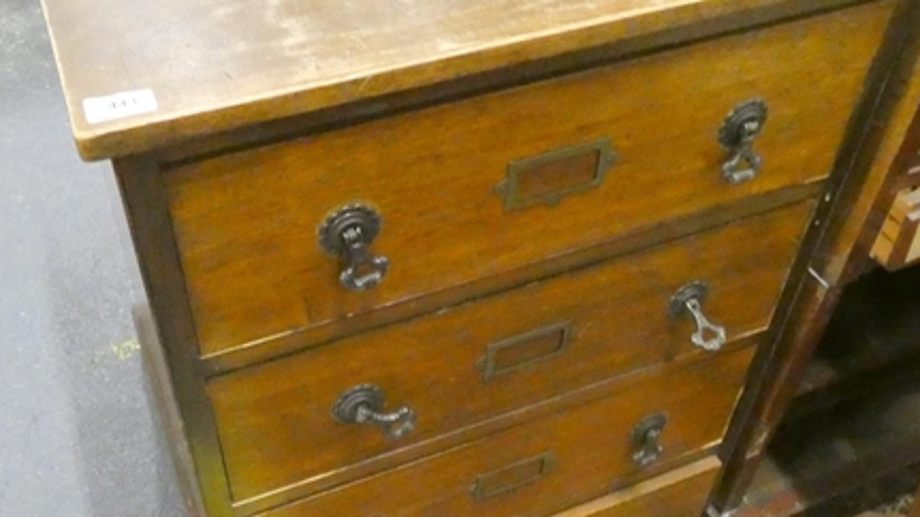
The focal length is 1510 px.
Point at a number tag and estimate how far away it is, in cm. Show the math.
Location: (118, 105)
Edges: (84, 112), (156, 99)
Size in the image = sqrt((156 - 84)**2 + (112 - 99)**2) = 73 px
Actual size ~ 3.8 cm
Distance = focal length * actual size / size in the image = 1510 * 3.8 / 73 = 78.6 cm
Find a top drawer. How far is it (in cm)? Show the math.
Location: (504, 174)
Edges: (184, 270), (863, 71)
Size in the image = sqrt((863 - 184)**2 + (270 - 71)**2) = 708 px
Actual size ~ 42.4 cm
Distance = focal length * actual size / size in the image = 1510 * 42.4 / 708 = 90.4 cm
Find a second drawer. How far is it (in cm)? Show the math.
Location: (492, 355)
Edges: (223, 445), (807, 218)
Size in the image = sqrt((807 - 223)**2 + (445 - 218)**2) = 627 px
Actual size ~ 42.4 cm
Distance = focal length * actual size / size in the image = 1510 * 42.4 / 627 = 102.1 cm
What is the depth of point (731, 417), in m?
1.230
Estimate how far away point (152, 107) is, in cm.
76.9
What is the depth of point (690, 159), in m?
0.960
